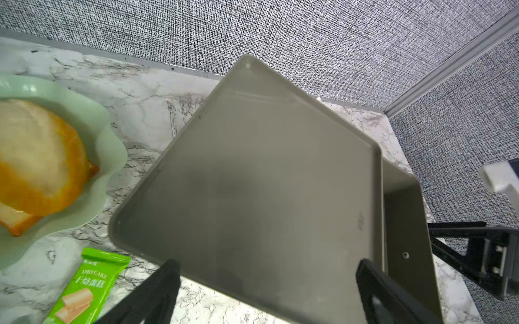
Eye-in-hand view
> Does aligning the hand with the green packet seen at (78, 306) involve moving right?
nope
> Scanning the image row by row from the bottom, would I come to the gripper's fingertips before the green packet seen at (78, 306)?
nope
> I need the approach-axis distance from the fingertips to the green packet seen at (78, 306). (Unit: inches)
2.2 in
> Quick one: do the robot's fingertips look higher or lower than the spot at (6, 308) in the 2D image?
higher
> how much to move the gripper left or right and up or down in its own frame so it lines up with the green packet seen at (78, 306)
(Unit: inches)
left by 8.5 in, then down by 5.8 in
